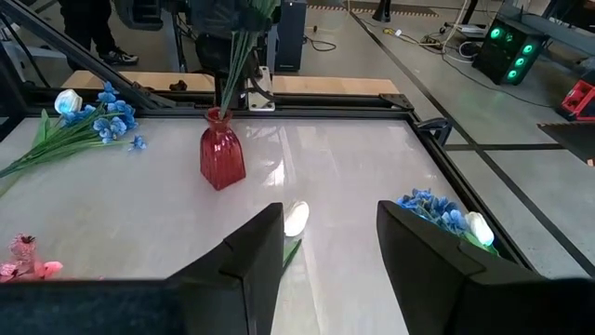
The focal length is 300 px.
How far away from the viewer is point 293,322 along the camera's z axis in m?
0.316

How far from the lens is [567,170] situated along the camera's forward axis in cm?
199.9

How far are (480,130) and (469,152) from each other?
1.158ft

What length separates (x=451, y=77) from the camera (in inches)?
118.60

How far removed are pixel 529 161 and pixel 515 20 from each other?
173.5cm

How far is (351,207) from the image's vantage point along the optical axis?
447 mm

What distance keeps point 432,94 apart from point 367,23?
193.9 cm

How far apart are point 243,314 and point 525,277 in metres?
0.056

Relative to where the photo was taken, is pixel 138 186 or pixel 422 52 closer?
pixel 138 186

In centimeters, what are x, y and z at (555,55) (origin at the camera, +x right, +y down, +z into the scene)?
(239.8, -102.9, 276.1)

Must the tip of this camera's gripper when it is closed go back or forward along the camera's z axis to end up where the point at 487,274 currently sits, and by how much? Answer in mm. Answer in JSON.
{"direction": "back", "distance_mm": 51}

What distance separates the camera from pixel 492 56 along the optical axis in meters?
3.038

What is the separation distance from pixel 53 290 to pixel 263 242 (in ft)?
0.153

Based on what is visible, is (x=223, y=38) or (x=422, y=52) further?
(x=422, y=52)

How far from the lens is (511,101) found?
2.707 m

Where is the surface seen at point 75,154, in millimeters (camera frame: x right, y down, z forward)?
(-351, -18, 473)

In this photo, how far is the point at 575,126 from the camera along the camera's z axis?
8.085ft

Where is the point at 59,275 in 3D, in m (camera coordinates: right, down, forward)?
(-0.261, 0.121, 0.329)

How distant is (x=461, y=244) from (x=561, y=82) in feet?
12.649

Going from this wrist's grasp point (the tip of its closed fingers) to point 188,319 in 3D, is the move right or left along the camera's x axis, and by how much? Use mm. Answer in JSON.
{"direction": "left", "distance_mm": 24}

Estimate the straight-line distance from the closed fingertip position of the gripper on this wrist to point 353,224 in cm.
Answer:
32.6

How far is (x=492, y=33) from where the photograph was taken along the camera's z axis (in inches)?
119.87

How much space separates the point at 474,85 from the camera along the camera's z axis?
9.587 ft

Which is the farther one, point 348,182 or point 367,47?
point 367,47

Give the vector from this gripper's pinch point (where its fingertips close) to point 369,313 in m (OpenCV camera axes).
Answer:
(0.070, 0.144, 0.222)

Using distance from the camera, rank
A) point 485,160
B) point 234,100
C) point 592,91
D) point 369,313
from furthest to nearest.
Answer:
point 592,91, point 485,160, point 234,100, point 369,313

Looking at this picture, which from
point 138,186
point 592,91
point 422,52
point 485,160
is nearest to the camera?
point 138,186
